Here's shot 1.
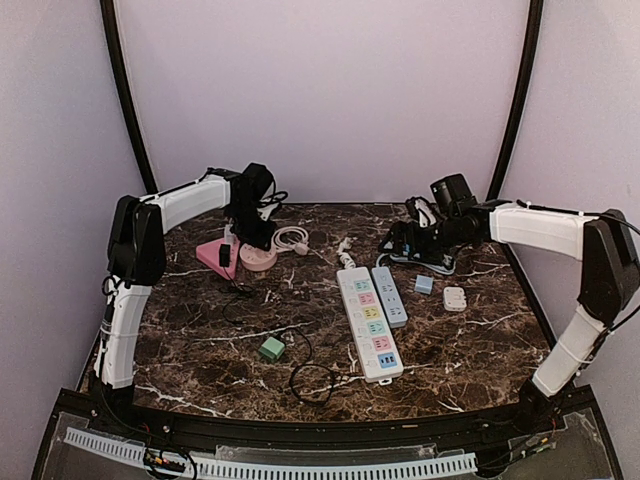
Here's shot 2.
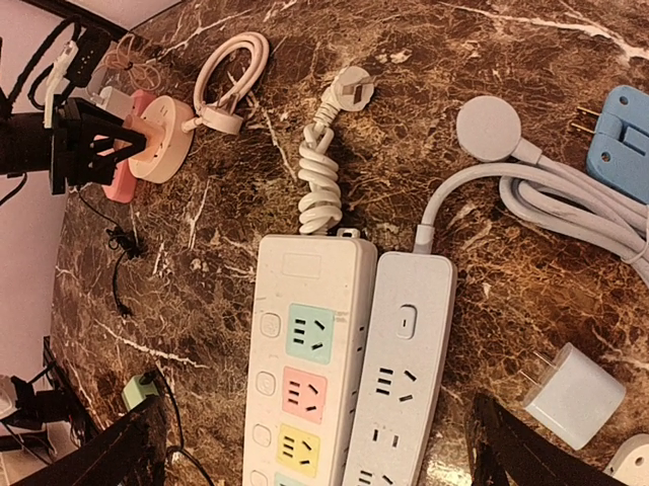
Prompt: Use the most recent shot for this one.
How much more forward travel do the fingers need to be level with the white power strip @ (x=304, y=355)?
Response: About 9.7 cm

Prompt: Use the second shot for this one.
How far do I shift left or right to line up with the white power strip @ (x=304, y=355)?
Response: 0.7 cm left

